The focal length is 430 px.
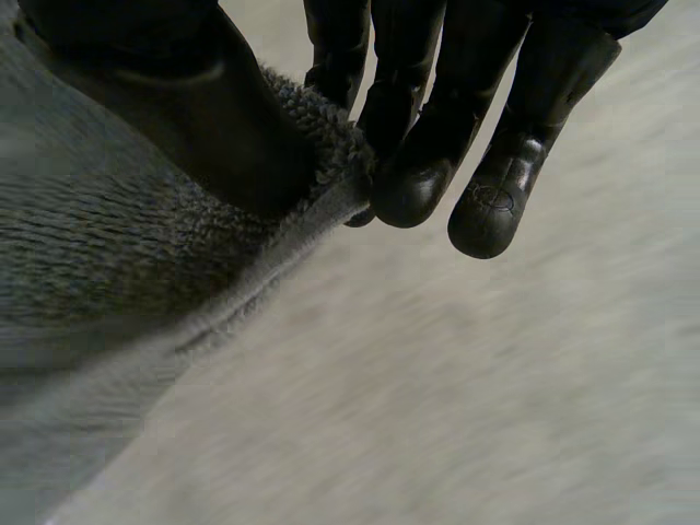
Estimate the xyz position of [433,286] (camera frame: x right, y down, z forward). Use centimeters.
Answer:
(11.6, 3.6, 57.1)

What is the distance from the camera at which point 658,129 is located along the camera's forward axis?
1.977ft

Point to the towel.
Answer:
(98, 252)

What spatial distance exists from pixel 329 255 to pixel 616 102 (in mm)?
463

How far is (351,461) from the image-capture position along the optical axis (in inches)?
21.05

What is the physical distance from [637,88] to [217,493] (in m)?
0.787

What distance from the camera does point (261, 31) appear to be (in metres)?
0.606

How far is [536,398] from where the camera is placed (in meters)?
0.551

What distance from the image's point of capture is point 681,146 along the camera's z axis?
60.0cm

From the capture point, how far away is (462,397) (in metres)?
0.549

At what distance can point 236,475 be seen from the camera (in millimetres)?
526

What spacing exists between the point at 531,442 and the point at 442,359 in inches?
5.98

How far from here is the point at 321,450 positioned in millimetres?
536

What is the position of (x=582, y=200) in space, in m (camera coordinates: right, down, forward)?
(0.325, -0.080, 0.589)

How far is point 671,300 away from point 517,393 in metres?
0.243
